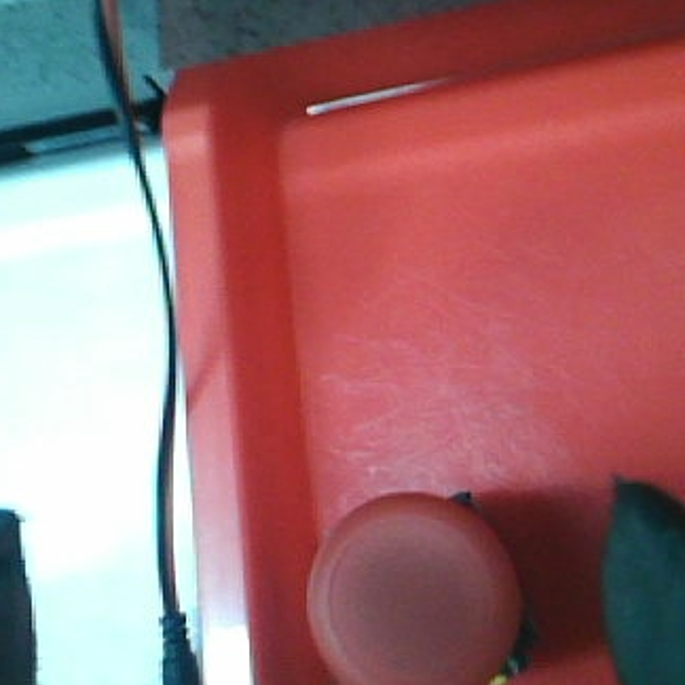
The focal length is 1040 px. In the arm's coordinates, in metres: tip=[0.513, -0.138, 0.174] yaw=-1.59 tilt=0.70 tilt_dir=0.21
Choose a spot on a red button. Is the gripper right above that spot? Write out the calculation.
Red button: pixel (411, 597)
Where the gripper would land: (414, 598)
Error right in the picture ≈ 0.000 m
Error up in the picture ≈ 0.000 m
Picture right, in the arm's axes = (cos(yaw), sin(yaw)) = (cos(-1.59), sin(-1.59)) = (-0.019, -1.000)
Picture up, in the arm's axes = (-sin(yaw), cos(yaw)) = (1.000, -0.019)
Move = error right · picture right + error up · picture up = 0.000 · (-0.019, -1.000) + 0.000 · (1.000, -0.019) = (0.000, 0.000) m
Target = tip + move = (0.513, -0.138) + (0.000, 0.000) = (0.513, -0.138) m
Distance to move = √(0.000² + 0.000²) = 0.000 m
Lined up (within 0.02 m)? 0.000 < 0.02, so yes
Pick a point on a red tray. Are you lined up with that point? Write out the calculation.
Red tray: pixel (652, 254)
Where the gripper would land: (414, 598)
Error right in the picture ≈ 0.057 m
Error up in the picture ≈ 0.083 m
Picture right, in the arm's axes = (cos(yaw), sin(yaw)) = (cos(-1.59), sin(-1.59)) = (-0.019, -1.000)
Picture up, in the arm's axes = (-sin(yaw), cos(yaw)) = (1.000, -0.019)
Move = error right · picture right + error up · picture up = 0.057 · (-0.019, -1.000) + 0.083 · (1.000, -0.019) = (0.082, -0.059) m
Target = tip + move = (0.513, -0.138) + (0.082, -0.059) = (0.595, -0.197) m
Distance to move = √(0.082² + (-0.059)²) = 0.101 m
Lined up (within 0.02 m)? 0.101 ≥ 0.02, so no
